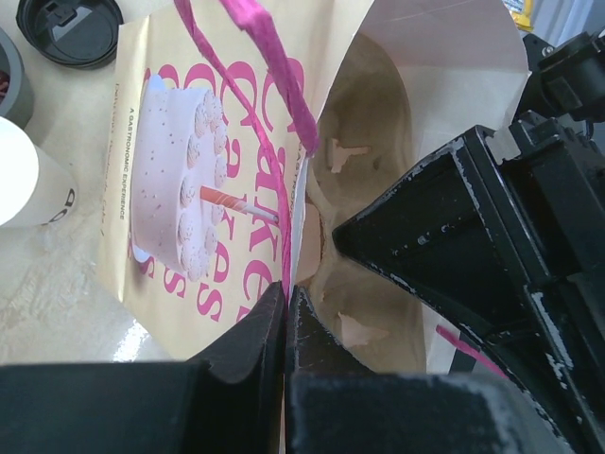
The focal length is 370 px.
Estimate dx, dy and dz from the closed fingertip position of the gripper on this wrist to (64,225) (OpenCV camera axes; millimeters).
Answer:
(-243, -29, 227)

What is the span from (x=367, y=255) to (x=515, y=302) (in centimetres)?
6.5

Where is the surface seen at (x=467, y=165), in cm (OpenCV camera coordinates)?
(4.8, -2.0, 11.1)

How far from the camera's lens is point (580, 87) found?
367 mm

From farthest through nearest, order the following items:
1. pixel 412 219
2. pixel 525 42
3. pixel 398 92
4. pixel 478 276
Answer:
1. pixel 525 42
2. pixel 398 92
3. pixel 412 219
4. pixel 478 276

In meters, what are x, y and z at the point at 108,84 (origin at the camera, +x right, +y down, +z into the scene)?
(-0.216, -0.156, 0.392)

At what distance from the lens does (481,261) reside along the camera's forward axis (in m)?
0.121

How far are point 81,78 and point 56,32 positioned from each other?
0.045 m

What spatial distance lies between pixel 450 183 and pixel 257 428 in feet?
0.341

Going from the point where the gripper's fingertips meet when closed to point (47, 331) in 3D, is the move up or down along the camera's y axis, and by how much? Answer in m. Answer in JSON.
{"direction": "down", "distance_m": 0.078}

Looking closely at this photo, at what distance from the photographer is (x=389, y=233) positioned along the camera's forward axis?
0.153m

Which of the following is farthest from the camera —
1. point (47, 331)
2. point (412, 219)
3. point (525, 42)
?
point (525, 42)

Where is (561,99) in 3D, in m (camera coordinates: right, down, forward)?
(0.272, -0.139, 0.391)

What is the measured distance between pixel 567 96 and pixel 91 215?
515 millimetres

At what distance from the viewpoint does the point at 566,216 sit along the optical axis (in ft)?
0.312

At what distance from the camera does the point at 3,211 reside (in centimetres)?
27.2

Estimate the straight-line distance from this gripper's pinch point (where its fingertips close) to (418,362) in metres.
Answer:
0.103

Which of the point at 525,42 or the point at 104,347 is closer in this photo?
the point at 104,347

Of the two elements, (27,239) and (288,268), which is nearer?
(288,268)

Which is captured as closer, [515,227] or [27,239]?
[515,227]

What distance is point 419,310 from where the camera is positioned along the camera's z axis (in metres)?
0.215

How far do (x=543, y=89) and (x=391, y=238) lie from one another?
37.8 cm

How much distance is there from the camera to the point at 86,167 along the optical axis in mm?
383

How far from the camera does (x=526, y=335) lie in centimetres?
10.8

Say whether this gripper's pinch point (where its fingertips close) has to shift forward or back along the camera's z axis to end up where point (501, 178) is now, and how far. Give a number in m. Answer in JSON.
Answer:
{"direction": "back", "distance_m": 0.045}

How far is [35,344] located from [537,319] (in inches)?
17.16

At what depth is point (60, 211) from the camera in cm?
35.1
